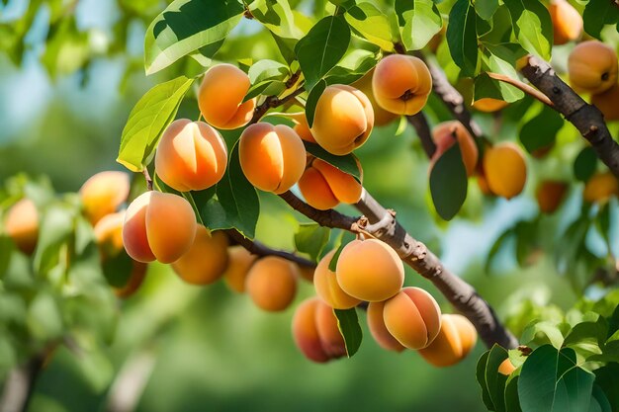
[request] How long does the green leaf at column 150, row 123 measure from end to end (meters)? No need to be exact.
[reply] Probably 0.07 meters.
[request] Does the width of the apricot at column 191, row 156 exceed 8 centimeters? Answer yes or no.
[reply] No
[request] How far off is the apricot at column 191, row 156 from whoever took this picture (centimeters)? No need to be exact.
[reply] Maybe 89 centimeters.
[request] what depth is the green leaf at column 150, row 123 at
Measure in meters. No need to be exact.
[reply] 0.92 meters from the camera.
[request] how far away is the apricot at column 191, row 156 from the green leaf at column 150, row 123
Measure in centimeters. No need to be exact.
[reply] 5 centimeters or so.
